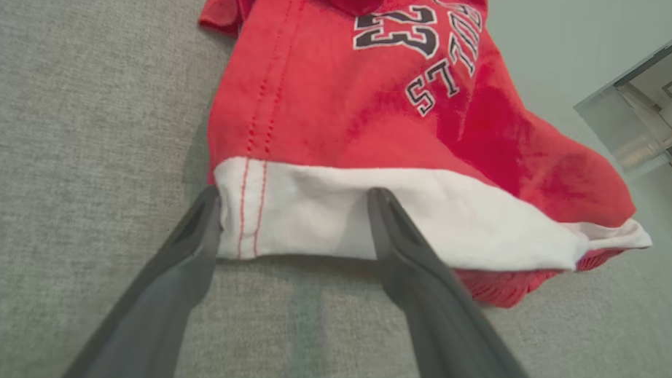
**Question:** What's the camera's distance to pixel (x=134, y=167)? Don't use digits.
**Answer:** ten centimetres

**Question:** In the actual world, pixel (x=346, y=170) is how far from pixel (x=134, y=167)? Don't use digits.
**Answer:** six centimetres

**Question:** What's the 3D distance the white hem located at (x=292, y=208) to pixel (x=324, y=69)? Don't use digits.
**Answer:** five centimetres

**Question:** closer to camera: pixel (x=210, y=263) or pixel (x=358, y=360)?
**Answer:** pixel (x=210, y=263)

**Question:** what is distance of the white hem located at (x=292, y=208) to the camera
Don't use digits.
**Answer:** ten centimetres

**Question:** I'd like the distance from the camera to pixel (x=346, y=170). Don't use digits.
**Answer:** eleven centimetres

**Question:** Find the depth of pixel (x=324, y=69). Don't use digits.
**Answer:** twelve centimetres

